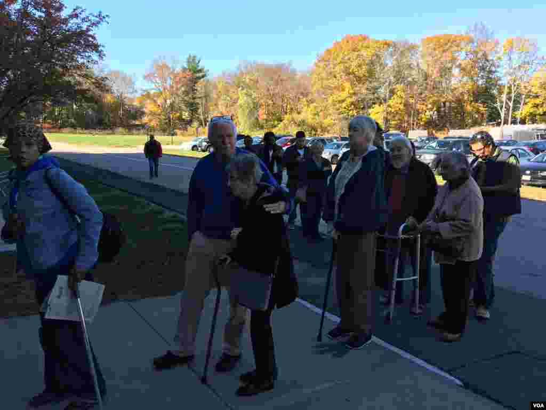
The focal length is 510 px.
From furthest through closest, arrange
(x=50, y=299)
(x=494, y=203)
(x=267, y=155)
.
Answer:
(x=267, y=155)
(x=494, y=203)
(x=50, y=299)

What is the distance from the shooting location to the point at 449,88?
59.5 metres

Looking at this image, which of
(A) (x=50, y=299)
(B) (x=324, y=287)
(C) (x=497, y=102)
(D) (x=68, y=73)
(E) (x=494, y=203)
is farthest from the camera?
(C) (x=497, y=102)

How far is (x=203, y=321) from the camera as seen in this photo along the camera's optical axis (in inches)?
191

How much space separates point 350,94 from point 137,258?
50512mm

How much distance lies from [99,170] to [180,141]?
4631 centimetres

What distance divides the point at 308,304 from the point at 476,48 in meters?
60.3

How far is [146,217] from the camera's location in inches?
424

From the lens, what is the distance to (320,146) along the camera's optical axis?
855 centimetres

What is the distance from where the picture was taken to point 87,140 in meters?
65.9

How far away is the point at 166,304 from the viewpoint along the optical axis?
532 cm

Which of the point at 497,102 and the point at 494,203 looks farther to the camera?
the point at 497,102

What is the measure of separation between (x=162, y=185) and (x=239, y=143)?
17.1 meters

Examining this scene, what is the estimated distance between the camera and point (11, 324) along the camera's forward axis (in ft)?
15.4

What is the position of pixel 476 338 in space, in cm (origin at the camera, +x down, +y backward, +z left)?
(116, -446, -177)

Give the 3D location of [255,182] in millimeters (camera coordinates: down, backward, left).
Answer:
(-141, -3279, 114)

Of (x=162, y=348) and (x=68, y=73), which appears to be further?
(x=68, y=73)

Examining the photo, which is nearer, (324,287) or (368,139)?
(368,139)

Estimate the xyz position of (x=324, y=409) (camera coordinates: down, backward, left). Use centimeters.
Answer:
(131, -329, -33)

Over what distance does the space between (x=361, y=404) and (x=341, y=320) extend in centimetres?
118

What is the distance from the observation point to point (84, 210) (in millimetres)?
3025

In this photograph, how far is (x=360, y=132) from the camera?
407cm

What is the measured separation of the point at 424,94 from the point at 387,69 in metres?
6.35
